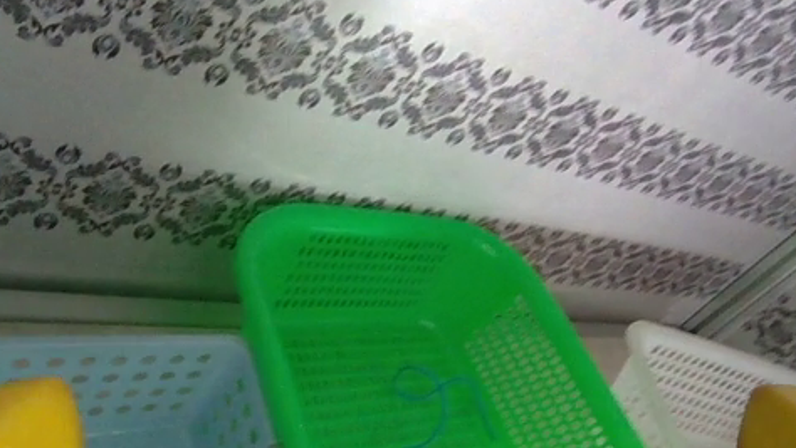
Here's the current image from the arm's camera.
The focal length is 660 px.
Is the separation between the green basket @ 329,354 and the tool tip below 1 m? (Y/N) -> Y
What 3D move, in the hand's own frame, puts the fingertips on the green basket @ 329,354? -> left: 0.058 m, down: 0.266 m, forward: 0.315 m
